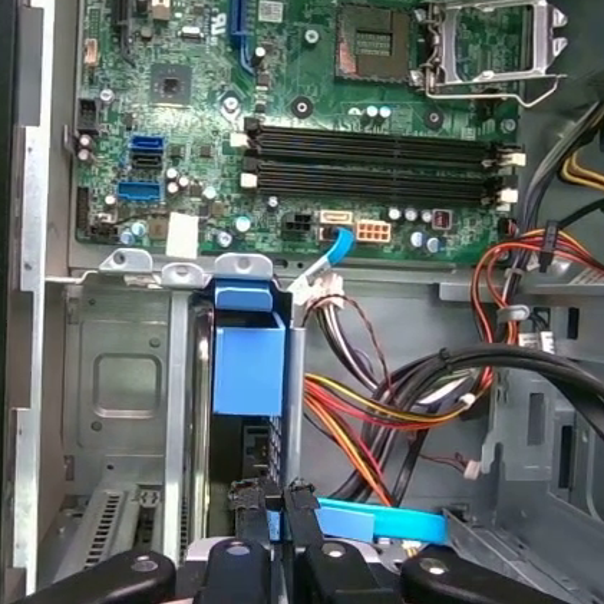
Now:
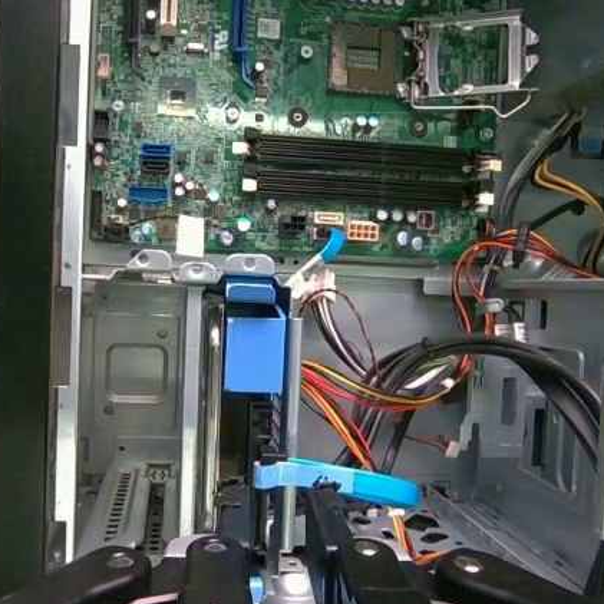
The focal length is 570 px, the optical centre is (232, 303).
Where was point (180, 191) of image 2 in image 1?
[173, 188]
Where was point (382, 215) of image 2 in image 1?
[394, 214]
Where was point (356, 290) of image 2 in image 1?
[366, 296]
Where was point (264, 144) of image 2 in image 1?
[265, 136]
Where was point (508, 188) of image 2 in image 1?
[532, 185]
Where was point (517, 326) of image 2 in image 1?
[544, 335]
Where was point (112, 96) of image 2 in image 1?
[100, 85]
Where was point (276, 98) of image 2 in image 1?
[278, 86]
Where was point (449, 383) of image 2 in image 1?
[469, 399]
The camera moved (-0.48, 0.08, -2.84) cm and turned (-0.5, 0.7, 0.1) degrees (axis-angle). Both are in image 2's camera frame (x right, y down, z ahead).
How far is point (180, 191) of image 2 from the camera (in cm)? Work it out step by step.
Same point in image 1: (173, 188)
Lens distortion: small
With the camera's turn undone = (173, 188) rotated by (0.5, -0.7, -0.1) degrees = (166, 183)
Disparity in x = 166 - 180 = -14 px
Pixels from centre = 166 - 232 = -66 px
Depth = (focal length * move right - pixels from centre * move ahead) / disparity = (570 * (-0.48) - (-66) * (-2.84)) / (-14) = (-273.6 - 187.44) / (-14) = -461.04 / (-14) = 32.9 cm
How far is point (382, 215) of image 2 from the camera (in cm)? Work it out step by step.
Same point in image 1: (394, 214)
Lens distortion: small
With the camera's turn undone = (394, 214) rotated by (0.5, -0.7, -0.1) degrees = (387, 209)
Disparity in y = 209 - 215 = -6 px, too small to triangulate
Estimated depth ≈ 33.7 cm
